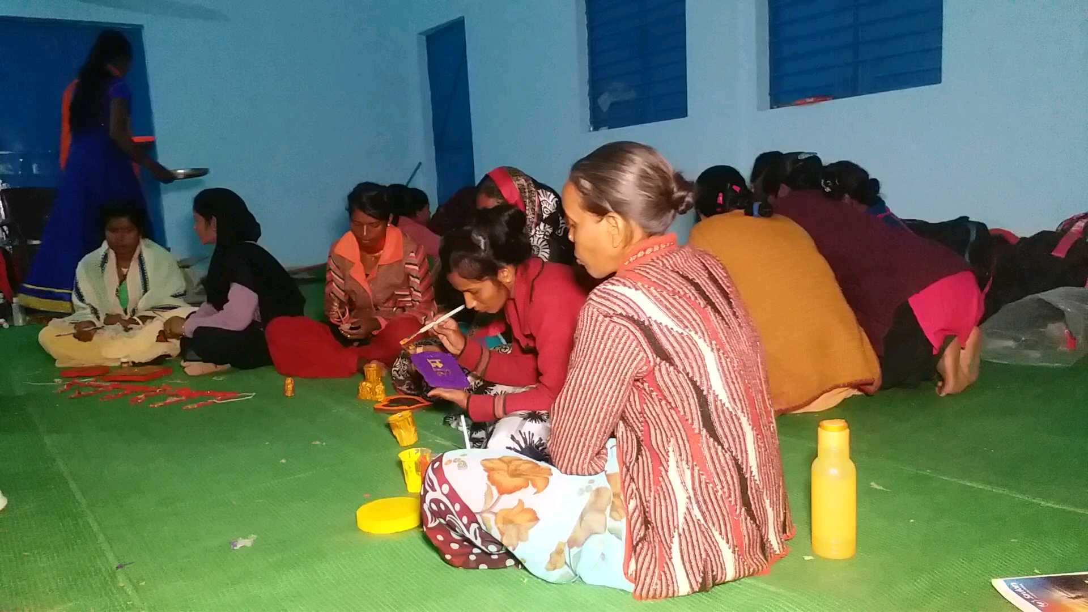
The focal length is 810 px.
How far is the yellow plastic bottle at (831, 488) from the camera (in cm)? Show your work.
Endpoints: (833, 418), (833, 559)
Real size ≈ 28.2 cm
Size in pixels = 559 − 418 = 141 px
Distance from the camera = focal length × real size ÷ size in pixels = 810 × 28.2 ÷ 141 = 162.0 cm
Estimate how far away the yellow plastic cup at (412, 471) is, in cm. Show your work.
Endpoints: (414, 447), (414, 494)
Real size ≈ 12.2 cm
Size in pixels = 494 − 447 = 47 px
Distance from the camera = focal length × real size ÷ size in pixels = 810 × 12.2 ÷ 47 = 210.3 cm
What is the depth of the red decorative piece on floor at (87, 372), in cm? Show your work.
Endpoints: (59, 373), (109, 371)
Real size ≈ 23.6 cm
Size in pixels = √((109 − 59)² + (373 − 371)²) = 50 px
Distance from the camera = focal length × real size ÷ size in pixels = 810 × 23.6 ÷ 50 = 382.3 cm
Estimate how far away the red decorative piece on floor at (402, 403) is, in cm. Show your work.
Endpoints: (373, 409), (430, 400)
Real size ≈ 21.0 cm
Size in pixels = √((430 − 373)² + (409 − 400)²) = 58 px
Distance from the camera = focal length × real size ÷ size in pixels = 810 × 21.0 ÷ 58 = 293.3 cm
